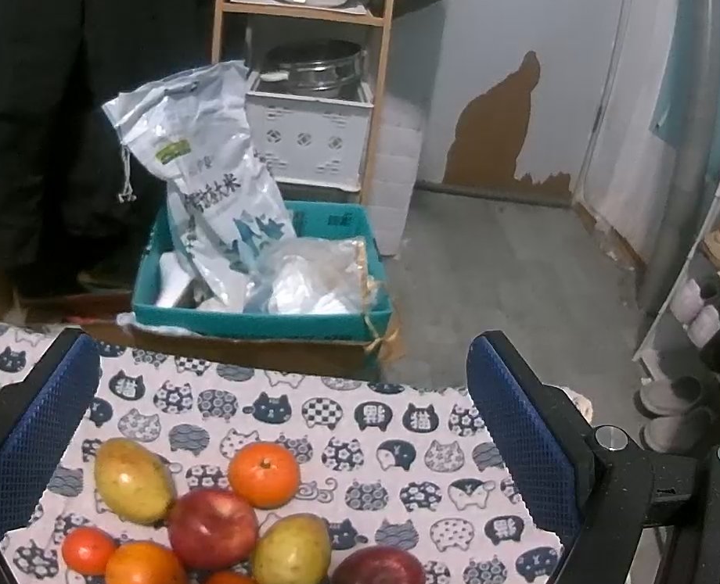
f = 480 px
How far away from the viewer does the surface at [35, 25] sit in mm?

Approximately 465 mm.

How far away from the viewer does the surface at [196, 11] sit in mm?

Approximately 682 mm.

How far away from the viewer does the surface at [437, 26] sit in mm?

Approximately 994 mm.

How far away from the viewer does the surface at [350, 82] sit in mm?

Approximately 863 mm.

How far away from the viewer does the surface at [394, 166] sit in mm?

Approximately 1212 mm.

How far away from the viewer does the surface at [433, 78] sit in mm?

Approximately 1078 mm.

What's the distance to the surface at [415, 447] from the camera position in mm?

484 mm, roughly.

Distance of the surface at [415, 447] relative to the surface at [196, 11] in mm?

That's roughly 742 mm.

